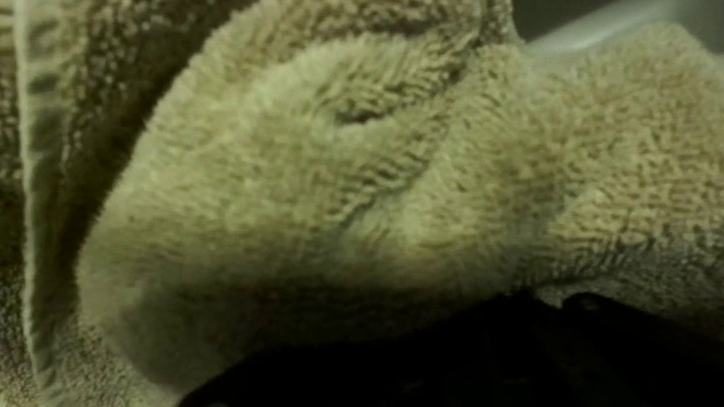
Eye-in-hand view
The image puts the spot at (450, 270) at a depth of 10.2 cm.
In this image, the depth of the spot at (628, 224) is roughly 10.7 cm.
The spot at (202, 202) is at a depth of 9.9 cm.
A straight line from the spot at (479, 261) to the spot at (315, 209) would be 3.6 cm long.
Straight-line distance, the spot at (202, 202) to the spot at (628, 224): 9.0 cm.
